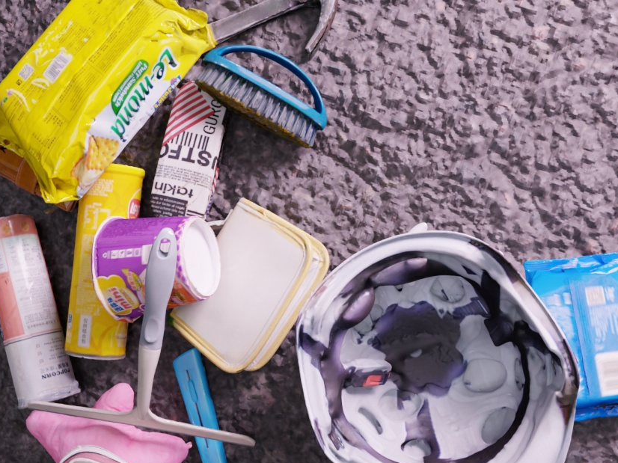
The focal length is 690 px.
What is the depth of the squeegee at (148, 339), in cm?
66.1
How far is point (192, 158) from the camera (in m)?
0.704
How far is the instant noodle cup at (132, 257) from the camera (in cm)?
69.7
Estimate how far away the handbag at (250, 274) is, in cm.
74.1
